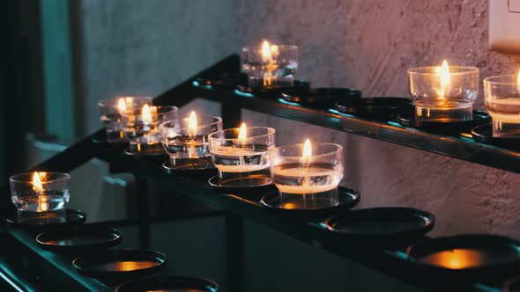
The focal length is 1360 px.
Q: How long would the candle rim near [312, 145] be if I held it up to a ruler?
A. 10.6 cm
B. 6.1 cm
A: B
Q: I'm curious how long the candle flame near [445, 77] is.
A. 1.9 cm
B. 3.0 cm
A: B
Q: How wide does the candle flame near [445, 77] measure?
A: 0.8 cm
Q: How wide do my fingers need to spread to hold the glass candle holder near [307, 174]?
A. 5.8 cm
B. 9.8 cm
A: A
